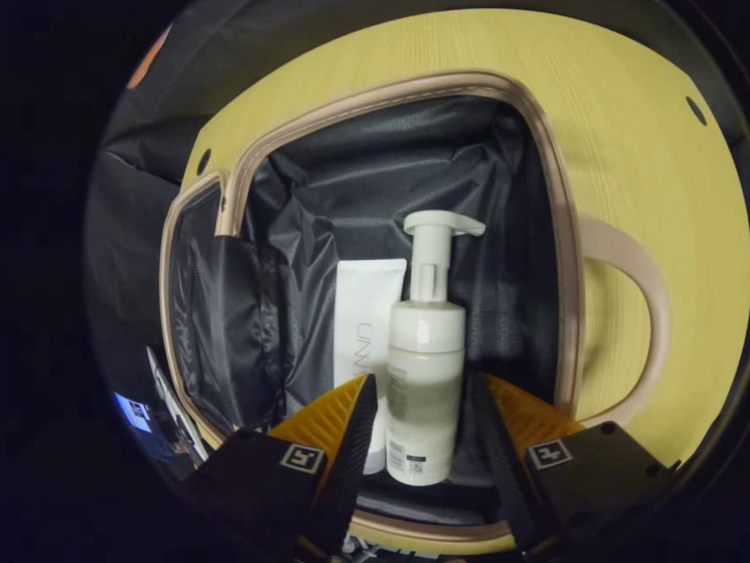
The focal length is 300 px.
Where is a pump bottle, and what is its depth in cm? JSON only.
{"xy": [424, 379], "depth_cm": 12.9}
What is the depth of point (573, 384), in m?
0.107
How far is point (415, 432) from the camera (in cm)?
13.0
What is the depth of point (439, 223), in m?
0.139
